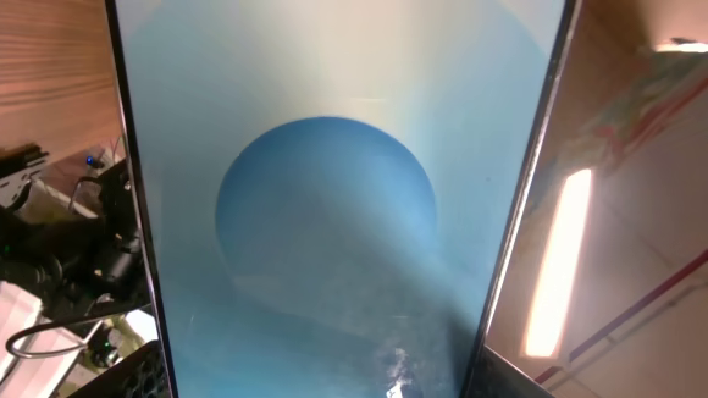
- Would it be false to say the long light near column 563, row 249 is to the left of the phone from the camera's view?
= yes
- If the long light drifted to the left in the image and the phone didn't move, would the two get closer horizontally?
= yes
- Suppose someone stood far beyond both objects, looking straight back toward the camera. Which would be farther from them, the long light or the phone?
= the phone
